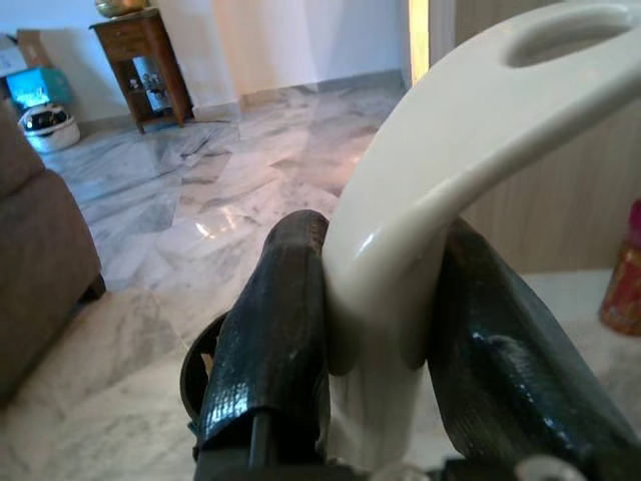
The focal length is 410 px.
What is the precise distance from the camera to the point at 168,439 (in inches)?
35.46

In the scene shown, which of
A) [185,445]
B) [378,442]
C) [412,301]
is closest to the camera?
[412,301]

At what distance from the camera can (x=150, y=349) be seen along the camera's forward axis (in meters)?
1.14

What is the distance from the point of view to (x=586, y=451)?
0.232ft

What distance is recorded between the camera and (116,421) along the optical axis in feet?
3.16

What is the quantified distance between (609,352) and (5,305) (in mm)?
1384

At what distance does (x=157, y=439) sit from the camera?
0.91m

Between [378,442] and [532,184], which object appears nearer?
[378,442]

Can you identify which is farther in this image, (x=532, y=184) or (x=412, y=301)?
(x=532, y=184)

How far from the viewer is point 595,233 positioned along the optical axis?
992 millimetres

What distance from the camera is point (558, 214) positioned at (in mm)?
971

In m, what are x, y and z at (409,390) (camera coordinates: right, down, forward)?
(0.019, 0.035, 0.090)

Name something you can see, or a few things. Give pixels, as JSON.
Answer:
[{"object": "dustpan handle", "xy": [420, 171]}]

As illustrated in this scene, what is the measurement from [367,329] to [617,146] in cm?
103.3

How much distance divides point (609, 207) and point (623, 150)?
5.66 inches

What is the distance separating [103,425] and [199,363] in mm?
450

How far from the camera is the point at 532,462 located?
3.01 inches

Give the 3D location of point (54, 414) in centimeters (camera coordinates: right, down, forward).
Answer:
(-66.6, 45.0, 101.1)
